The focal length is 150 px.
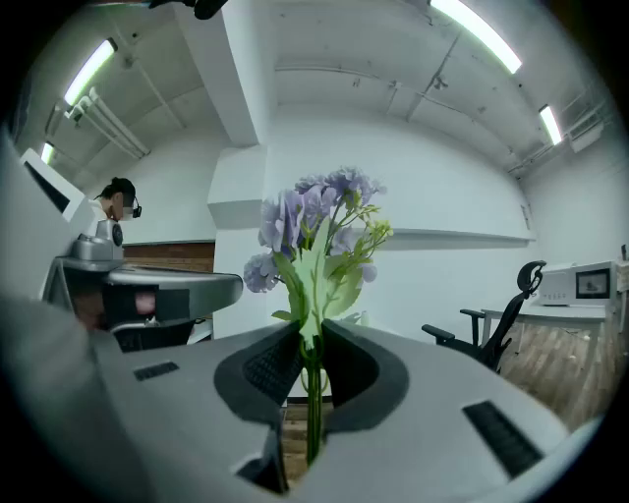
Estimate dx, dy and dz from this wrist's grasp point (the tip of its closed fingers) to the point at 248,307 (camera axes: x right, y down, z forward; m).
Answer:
(-0.456, 0.354, 0.831)

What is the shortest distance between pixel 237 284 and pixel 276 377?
3.32 inches

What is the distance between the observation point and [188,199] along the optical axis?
1109 millimetres

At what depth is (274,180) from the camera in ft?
3.637

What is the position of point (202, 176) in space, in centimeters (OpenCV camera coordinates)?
(-107.5, -70.0, 114.0)

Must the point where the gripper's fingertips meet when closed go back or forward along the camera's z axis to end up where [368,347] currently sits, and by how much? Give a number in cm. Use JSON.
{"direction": "back", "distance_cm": 4.0}

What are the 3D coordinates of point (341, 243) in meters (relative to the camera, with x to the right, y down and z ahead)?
(0.023, -0.005, 0.128)

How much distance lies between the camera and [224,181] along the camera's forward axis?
936mm

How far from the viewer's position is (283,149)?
1.165 m

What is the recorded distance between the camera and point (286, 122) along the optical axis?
4.052ft

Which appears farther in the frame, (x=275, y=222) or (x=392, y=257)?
(x=392, y=257)

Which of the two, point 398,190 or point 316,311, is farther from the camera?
point 398,190

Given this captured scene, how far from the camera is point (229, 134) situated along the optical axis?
851 millimetres

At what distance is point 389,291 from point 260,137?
1.641 metres

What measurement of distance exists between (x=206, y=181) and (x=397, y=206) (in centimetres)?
173.0

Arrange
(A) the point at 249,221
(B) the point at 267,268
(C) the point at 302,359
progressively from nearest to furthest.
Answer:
1. (C) the point at 302,359
2. (B) the point at 267,268
3. (A) the point at 249,221

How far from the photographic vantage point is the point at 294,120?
1.247m

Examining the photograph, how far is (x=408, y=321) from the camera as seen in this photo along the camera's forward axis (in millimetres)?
1063

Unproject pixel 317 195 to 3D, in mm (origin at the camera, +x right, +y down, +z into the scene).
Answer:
(2, -45, 120)

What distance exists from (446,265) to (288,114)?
224.9cm

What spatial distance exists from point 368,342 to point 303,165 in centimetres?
132.4

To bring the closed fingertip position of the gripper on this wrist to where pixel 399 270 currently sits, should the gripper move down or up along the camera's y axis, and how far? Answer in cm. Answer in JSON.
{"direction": "down", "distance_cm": 12.8}

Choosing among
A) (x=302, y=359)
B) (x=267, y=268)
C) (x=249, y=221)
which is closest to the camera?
(x=302, y=359)

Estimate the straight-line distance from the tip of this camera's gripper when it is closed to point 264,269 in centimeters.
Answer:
6.6

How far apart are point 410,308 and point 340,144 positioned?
5.252ft

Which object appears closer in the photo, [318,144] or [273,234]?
[273,234]

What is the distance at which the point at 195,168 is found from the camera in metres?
1.153
